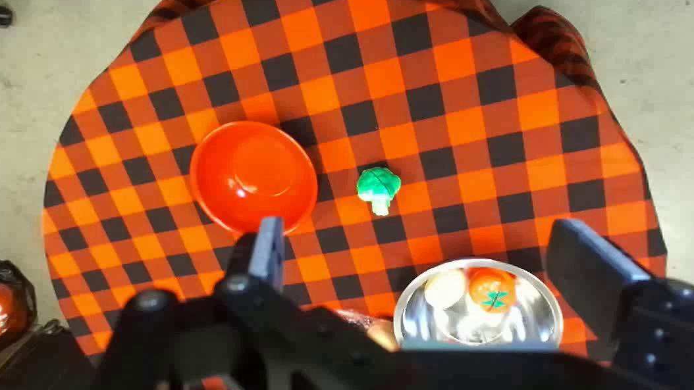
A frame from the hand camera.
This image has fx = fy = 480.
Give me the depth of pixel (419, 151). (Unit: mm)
611

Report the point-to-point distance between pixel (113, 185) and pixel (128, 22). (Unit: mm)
901

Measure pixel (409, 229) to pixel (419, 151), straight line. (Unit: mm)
113

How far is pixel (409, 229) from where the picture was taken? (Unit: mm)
660

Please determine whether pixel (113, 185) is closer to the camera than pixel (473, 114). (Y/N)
N

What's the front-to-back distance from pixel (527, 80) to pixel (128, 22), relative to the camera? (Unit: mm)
828

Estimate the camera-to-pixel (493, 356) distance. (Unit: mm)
98

